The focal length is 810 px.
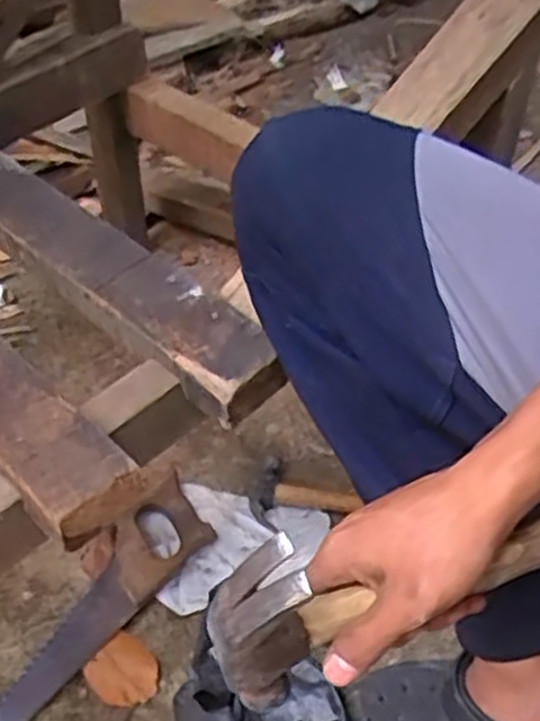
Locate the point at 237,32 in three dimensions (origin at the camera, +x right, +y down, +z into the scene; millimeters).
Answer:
(-69, -663, 1763)

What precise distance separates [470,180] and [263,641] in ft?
0.965

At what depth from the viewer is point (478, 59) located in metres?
0.643

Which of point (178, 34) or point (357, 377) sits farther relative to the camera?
point (178, 34)

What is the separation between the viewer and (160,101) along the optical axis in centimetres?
101.6

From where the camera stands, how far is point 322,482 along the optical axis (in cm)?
92.1

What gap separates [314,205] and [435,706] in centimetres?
43.5

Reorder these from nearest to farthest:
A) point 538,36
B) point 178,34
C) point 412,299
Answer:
point 412,299 < point 538,36 < point 178,34

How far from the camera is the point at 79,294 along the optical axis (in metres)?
0.644

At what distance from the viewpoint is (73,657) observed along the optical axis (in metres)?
0.746

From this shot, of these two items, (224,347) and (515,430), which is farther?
(224,347)

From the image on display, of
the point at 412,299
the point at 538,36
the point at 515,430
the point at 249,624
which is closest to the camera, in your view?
the point at 249,624

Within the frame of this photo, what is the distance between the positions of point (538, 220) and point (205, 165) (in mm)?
571

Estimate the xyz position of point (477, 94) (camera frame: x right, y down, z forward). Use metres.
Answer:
(0.152, -0.193, 0.640)

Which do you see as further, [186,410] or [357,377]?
[186,410]

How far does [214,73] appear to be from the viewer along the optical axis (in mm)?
1652

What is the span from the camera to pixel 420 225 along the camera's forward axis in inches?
18.85

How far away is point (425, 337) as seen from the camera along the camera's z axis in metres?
0.465

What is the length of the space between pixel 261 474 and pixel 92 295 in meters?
0.366

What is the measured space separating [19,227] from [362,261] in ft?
1.124

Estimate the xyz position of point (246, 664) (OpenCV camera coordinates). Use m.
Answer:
(-0.011, 0.151, 0.390)

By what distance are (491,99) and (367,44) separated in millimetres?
1244

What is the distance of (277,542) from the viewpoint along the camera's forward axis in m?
0.377
